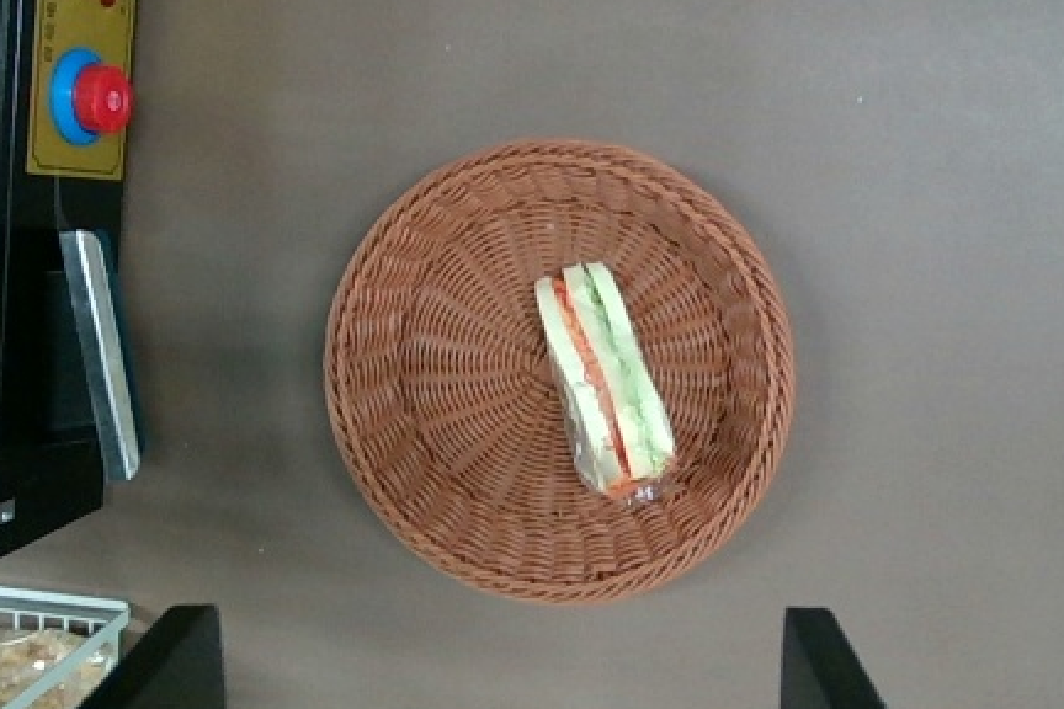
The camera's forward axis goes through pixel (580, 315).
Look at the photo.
**Relative to the camera, where is the sandwich? Axes are x right, y down, z forward; units are cm.**
1.6, 4.1, 58.1

